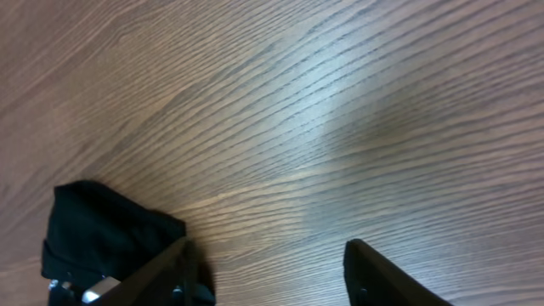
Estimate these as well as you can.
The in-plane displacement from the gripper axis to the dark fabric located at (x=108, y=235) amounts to 194 millimetres left and 156 millimetres down.
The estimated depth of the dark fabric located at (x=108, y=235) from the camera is 328 millimetres.
